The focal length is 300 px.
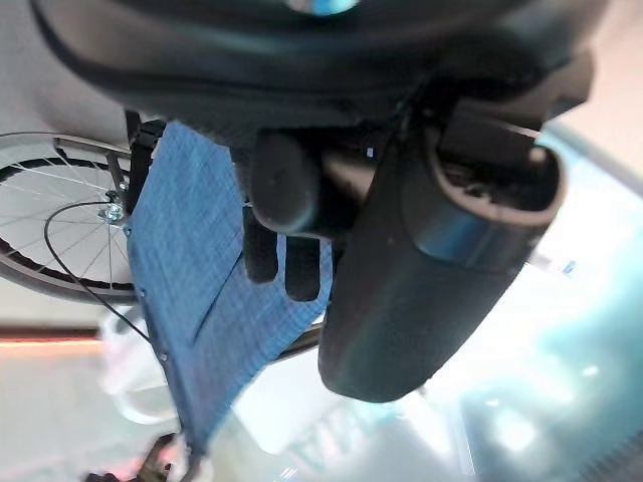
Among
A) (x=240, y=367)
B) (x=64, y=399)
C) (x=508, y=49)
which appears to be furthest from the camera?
(x=64, y=399)

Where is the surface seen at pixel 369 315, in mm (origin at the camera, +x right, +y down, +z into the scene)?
(6, 12, 58)

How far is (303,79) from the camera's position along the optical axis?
4.6 centimetres

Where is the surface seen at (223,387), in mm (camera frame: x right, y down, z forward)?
(-121, 146, 329)

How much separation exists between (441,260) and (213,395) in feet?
1.229

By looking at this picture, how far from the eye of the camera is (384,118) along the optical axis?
0.052m

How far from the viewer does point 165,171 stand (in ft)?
1.386

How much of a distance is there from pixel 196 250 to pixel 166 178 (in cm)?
12.8

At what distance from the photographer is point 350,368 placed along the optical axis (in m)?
0.069

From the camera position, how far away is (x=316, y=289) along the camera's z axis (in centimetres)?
14.3

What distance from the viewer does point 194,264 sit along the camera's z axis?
1.235 ft

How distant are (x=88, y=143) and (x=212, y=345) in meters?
0.648

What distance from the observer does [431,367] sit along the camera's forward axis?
0.064 metres

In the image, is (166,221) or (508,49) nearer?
(508,49)

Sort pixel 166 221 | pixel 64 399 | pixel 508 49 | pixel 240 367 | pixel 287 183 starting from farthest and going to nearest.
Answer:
pixel 64 399 → pixel 166 221 → pixel 240 367 → pixel 287 183 → pixel 508 49

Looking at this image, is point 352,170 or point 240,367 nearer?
point 352,170

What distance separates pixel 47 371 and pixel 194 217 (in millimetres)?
1137

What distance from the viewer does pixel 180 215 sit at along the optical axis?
15.56 inches

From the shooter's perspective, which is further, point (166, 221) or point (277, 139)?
point (166, 221)

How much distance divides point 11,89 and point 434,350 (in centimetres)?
85.8

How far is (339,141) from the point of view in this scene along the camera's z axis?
0.062 m

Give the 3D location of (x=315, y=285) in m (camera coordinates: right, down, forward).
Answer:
(-0.009, 0.016, 0.142)

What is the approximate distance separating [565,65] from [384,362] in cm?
5.9
